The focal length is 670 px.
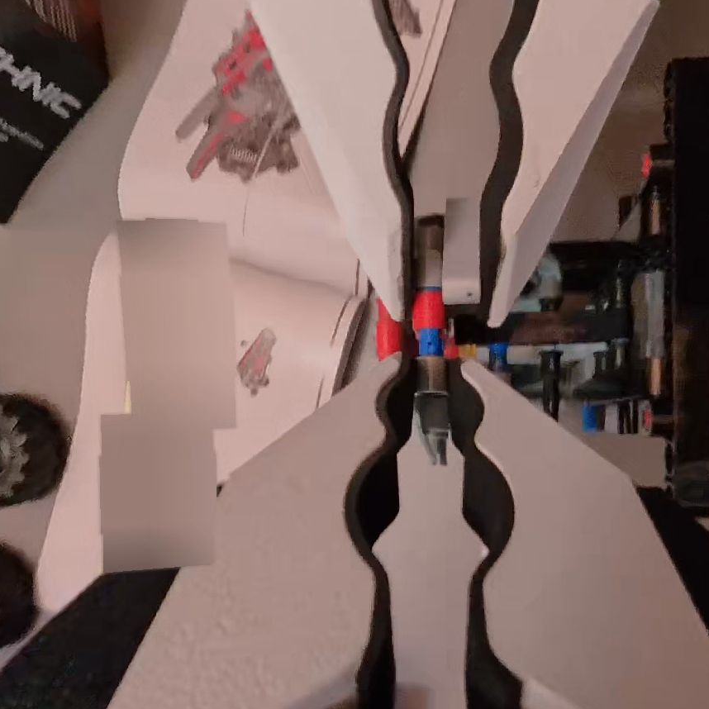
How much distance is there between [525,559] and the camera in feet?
0.262

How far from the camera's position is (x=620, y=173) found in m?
0.297

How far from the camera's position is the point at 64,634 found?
0.075m

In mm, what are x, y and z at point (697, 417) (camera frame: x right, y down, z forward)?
(64, 12, 116)

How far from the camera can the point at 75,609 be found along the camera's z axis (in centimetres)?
7.9

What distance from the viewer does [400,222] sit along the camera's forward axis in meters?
0.131

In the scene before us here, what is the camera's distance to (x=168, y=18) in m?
0.358

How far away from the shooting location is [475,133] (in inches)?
12.39

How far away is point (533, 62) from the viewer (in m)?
0.118

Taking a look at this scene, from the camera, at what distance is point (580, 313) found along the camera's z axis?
0.172 m
